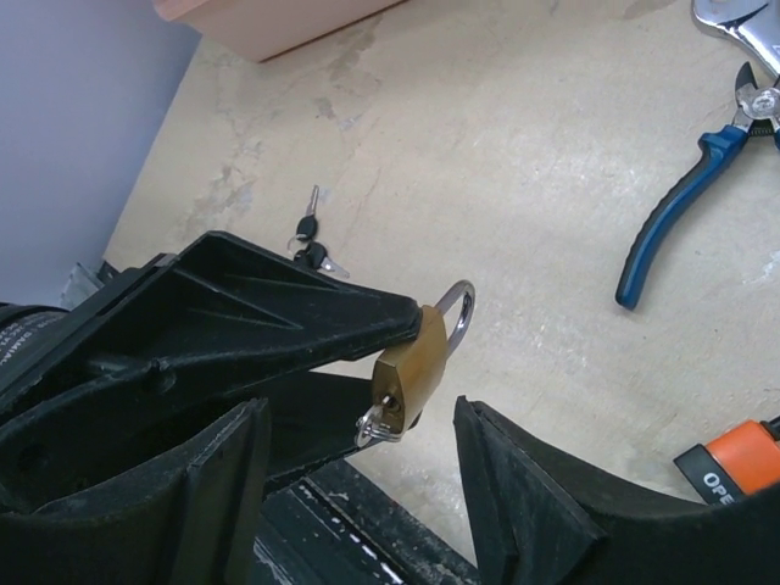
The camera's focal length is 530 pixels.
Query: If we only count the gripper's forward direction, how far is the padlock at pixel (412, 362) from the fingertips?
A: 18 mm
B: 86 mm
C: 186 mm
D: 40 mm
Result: A
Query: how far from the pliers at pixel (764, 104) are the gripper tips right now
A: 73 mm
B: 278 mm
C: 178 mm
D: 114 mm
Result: B
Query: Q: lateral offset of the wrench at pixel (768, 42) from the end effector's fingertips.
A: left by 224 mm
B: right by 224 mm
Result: B
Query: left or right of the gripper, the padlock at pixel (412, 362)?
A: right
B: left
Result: A
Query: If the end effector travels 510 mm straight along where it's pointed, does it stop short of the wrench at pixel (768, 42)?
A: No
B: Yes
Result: A
